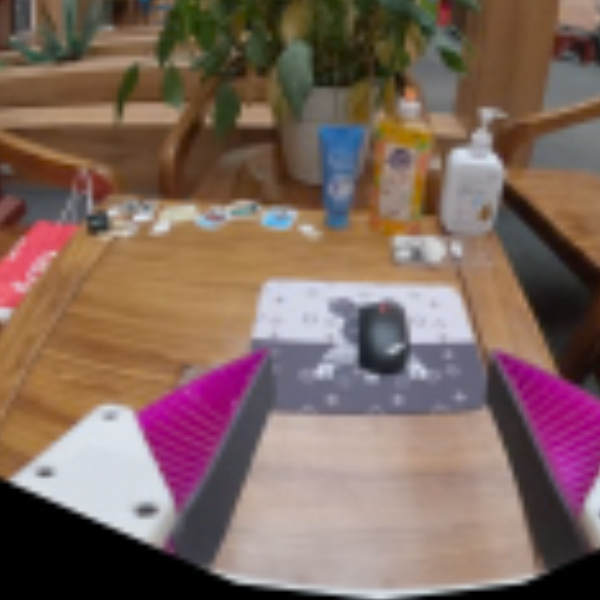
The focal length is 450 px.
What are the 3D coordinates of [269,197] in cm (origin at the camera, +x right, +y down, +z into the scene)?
(-8.3, -26.0, 113.8)

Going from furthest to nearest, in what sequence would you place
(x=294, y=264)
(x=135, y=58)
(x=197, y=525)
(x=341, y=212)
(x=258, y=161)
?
(x=135, y=58) > (x=258, y=161) > (x=341, y=212) > (x=294, y=264) > (x=197, y=525)

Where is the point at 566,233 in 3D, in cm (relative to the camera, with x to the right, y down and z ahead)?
(65.5, -14.1, 96.3)

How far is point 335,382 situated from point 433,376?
0.104 m

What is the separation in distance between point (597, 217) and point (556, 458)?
121.7 cm

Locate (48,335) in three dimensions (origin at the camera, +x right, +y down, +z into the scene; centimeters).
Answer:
(-32.0, 6.4, 50.2)

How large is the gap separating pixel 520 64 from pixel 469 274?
1.309 metres

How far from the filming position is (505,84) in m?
1.460

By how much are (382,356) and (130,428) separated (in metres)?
0.385

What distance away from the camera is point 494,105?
152.6 cm

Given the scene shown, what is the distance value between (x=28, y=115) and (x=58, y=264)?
1767mm

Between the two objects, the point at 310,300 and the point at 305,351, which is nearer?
the point at 305,351

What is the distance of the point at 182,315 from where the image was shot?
0.546m

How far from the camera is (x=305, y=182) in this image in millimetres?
1169

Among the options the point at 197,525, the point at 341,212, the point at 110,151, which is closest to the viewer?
the point at 197,525

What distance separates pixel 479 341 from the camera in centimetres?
51.1

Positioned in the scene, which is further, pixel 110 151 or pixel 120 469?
pixel 110 151

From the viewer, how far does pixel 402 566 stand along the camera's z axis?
31.3 centimetres

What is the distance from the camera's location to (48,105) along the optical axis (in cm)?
212.7

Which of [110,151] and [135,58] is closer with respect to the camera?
[110,151]

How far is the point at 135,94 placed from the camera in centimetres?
205.5

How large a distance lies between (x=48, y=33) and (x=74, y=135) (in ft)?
5.313

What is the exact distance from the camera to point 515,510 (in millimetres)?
340
